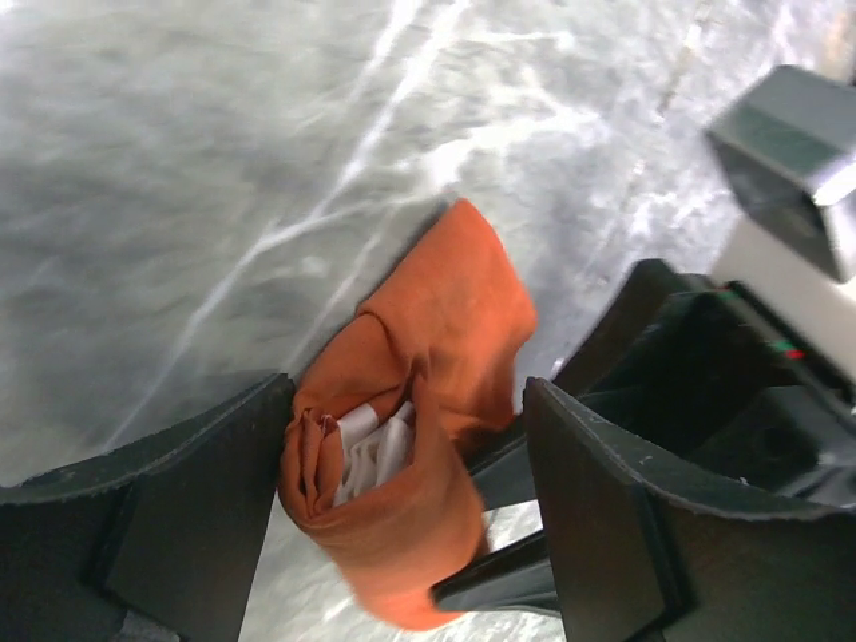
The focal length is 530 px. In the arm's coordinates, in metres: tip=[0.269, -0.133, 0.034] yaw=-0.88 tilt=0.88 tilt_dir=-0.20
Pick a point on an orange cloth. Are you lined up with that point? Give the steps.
Orange cloth: pixel (435, 340)
Going straight down, the gripper lands at: (372, 368)
Error right in the picture ≈ 0.025 m
Error up in the picture ≈ 0.003 m
Picture right, in the arm's axes = (cos(yaw), sin(yaw)) = (cos(-0.88), sin(-0.88)) = (0.637, -0.771)
Picture up, in the arm's axes = (-sin(yaw), cos(yaw)) = (0.771, 0.637)
Move = error right · picture right + error up · picture up = 0.025 · (0.637, -0.771) + 0.003 · (0.771, 0.637) = (0.018, -0.017) m
Target = tip + move = (0.269, -0.133) + (0.018, -0.017) = (0.287, -0.150) m
Distance to move = √(0.018² + (-0.017)²) = 0.025 m
Lined up (within 0.02 m)? 0.025 ≥ 0.02, so no
